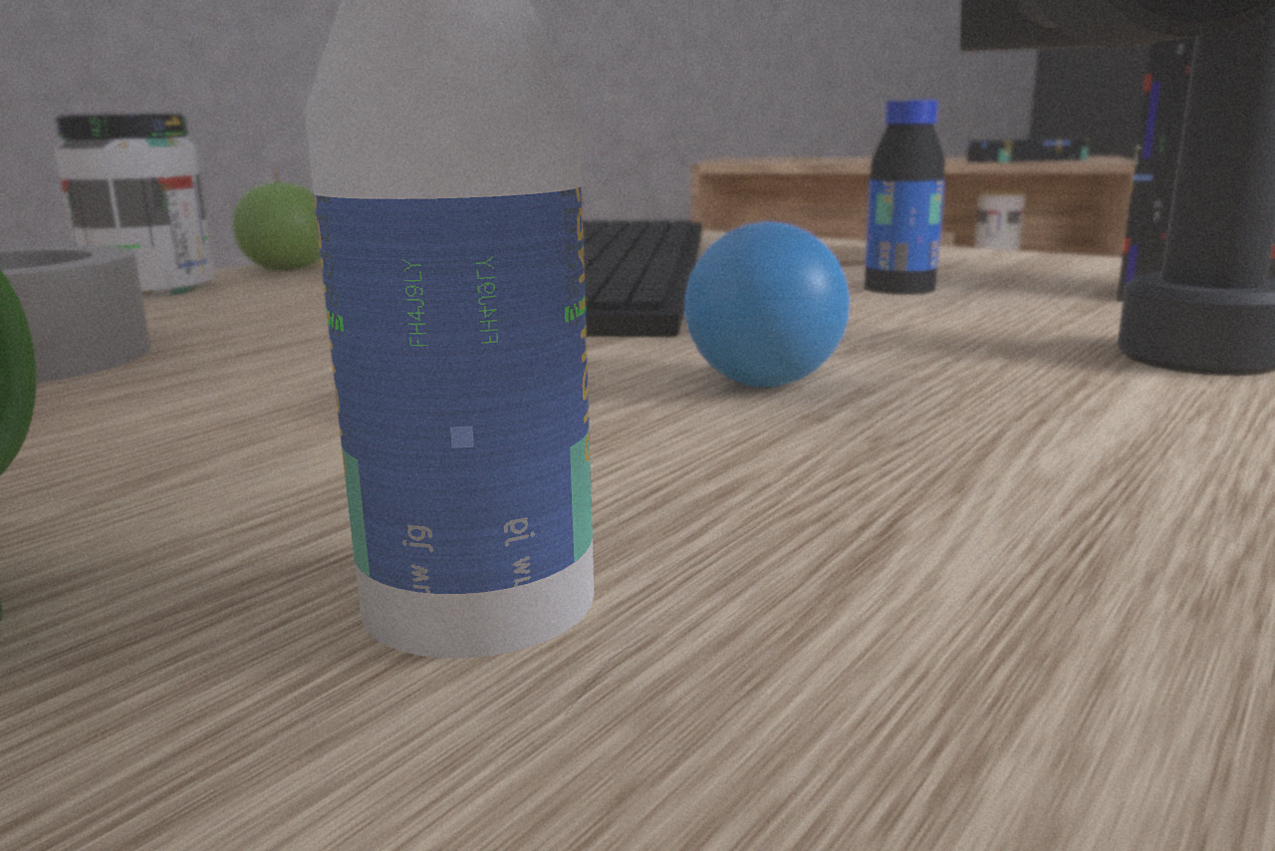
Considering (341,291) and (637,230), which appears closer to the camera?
(341,291)

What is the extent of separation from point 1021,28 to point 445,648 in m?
0.287

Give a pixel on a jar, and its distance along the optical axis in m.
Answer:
(137, 195), 0.614 m

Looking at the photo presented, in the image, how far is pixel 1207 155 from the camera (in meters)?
0.404

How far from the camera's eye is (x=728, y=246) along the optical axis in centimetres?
38.1

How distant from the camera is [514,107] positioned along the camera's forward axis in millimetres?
178

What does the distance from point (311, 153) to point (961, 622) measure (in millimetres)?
168

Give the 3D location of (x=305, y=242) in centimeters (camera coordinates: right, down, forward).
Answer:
(-24.4, -13.4, 71.8)

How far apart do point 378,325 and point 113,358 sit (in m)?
0.332

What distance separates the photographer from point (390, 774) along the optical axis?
6.67 inches

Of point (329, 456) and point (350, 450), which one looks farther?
point (329, 456)

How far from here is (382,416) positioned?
0.631 ft

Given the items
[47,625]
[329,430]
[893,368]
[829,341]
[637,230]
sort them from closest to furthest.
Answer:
1. [47,625]
2. [329,430]
3. [829,341]
4. [893,368]
5. [637,230]

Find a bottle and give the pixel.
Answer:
[905, 202]

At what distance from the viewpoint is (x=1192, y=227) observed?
414 millimetres

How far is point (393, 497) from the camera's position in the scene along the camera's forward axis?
197 mm

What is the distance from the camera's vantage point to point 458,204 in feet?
0.584

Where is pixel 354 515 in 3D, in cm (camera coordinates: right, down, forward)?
(-6.0, 1.9, 20.9)

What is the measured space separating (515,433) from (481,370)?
0.015m
